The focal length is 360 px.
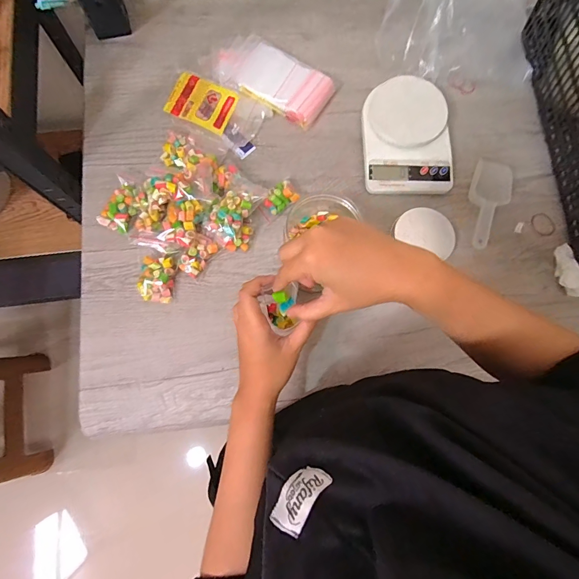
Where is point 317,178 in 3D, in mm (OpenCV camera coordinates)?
(42, -168, 537)

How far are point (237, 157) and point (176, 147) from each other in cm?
8.8

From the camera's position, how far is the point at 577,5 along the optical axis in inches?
18.11

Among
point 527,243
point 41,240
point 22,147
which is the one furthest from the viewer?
point 41,240

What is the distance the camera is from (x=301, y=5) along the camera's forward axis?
2.014 feet

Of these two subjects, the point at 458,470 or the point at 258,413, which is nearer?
the point at 458,470

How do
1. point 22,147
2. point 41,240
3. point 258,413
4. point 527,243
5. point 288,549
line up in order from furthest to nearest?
point 41,240 → point 527,243 → point 22,147 → point 258,413 → point 288,549

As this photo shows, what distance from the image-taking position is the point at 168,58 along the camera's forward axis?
568mm

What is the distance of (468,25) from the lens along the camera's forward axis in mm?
578

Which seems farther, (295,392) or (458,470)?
(295,392)

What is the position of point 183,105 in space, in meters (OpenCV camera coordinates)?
(-0.160, -0.278, 0.536)

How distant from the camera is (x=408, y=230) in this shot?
50.1 cm

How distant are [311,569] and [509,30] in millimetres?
801

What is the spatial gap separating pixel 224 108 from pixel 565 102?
1.583 feet

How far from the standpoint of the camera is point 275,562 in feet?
0.57

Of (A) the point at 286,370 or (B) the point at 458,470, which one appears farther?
(A) the point at 286,370

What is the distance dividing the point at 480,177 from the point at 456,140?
0.276 ft

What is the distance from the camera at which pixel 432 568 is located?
0.486 ft

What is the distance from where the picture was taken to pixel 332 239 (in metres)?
0.27

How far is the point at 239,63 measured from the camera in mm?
564

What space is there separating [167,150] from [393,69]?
14.95 inches

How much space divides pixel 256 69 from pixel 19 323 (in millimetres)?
1180

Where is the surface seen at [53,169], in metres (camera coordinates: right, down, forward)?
(-0.340, -0.173, 0.512)
